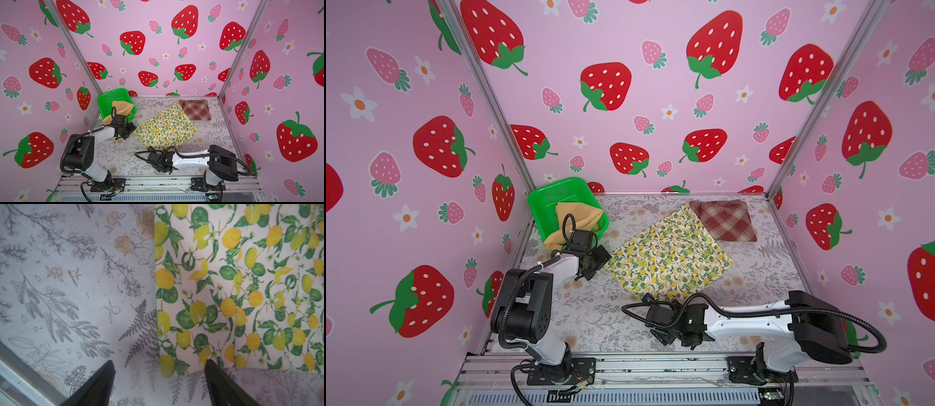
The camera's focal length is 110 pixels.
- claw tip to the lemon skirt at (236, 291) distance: 12.9 centimetres.
